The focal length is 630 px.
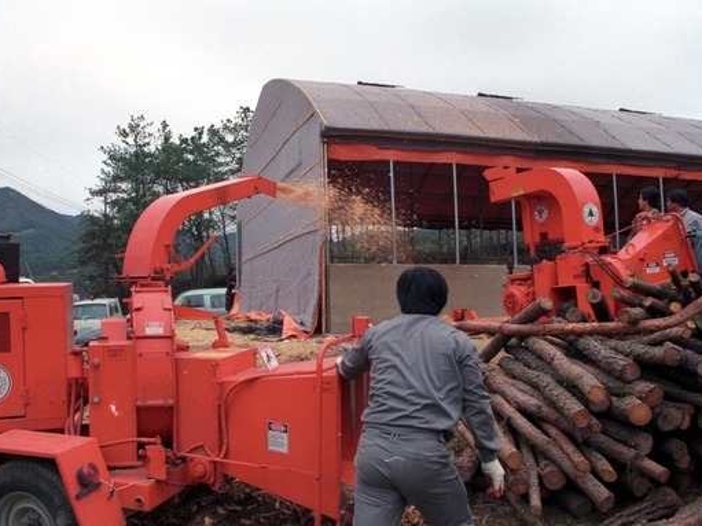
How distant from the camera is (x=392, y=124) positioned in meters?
12.8

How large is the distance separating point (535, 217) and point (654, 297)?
2673 millimetres

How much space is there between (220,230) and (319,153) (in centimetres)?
2538

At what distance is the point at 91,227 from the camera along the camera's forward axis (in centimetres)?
3394

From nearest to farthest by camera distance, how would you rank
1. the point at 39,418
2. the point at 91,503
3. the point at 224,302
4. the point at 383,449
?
the point at 383,449, the point at 91,503, the point at 39,418, the point at 224,302

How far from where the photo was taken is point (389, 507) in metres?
2.99

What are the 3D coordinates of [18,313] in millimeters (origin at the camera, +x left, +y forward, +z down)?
(2302, 4280, 352)

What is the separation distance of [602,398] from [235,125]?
33.8 meters

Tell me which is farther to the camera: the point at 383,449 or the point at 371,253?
the point at 371,253

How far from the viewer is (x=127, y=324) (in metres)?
4.32

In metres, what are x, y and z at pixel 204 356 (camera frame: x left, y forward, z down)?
(0.99, 4.20, 0.63)

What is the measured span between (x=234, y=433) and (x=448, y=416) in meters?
1.62

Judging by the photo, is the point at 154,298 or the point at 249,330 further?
the point at 249,330

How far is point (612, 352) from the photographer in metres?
4.99

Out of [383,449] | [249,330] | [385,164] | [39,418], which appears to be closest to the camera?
[383,449]

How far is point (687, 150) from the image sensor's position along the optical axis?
15728 millimetres

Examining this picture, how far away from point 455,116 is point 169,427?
37.4 feet

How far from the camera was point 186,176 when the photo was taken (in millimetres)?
33809

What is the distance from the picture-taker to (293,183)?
14.2m

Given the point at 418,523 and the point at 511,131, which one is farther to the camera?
the point at 511,131

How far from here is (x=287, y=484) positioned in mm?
3796

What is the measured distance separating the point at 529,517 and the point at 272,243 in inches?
510

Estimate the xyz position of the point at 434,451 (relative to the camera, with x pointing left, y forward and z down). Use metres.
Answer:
(-0.39, 2.93, 0.87)
